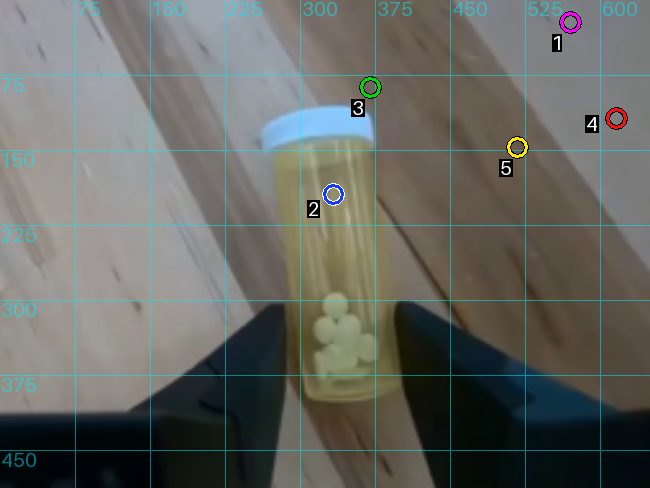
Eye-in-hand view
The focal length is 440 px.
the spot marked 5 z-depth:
4 inches
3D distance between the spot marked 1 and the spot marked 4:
1 inch
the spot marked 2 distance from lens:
4 inches
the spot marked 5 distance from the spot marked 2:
2 inches
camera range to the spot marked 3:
4 inches
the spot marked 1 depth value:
4 inches
